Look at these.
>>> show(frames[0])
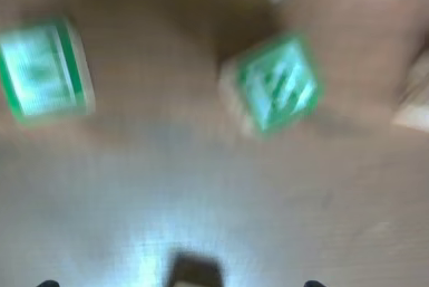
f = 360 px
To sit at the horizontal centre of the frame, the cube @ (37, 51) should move right.
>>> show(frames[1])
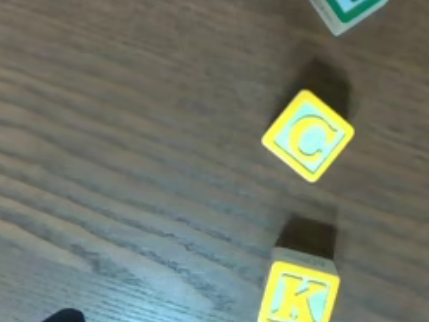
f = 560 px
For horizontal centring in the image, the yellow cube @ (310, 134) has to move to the left.
